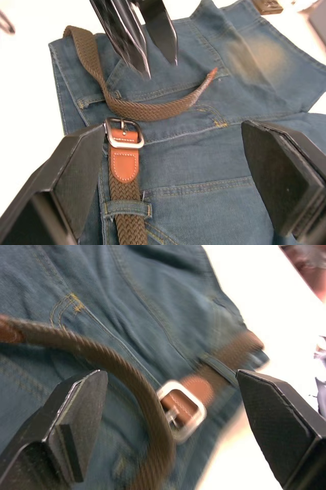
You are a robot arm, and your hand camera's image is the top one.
* **depth reading for point <232, 50>:** 14.0 in
* **farthest of point <280, 199> and the braided belt at <122, 191>:** The braided belt at <122, 191>
* **larger camera distance point <221, 55> or the buckle at <122, 135>:** Point <221, 55>
* **closest to lens, point <24, 69> or point <18, 121>:** Point <18, 121>
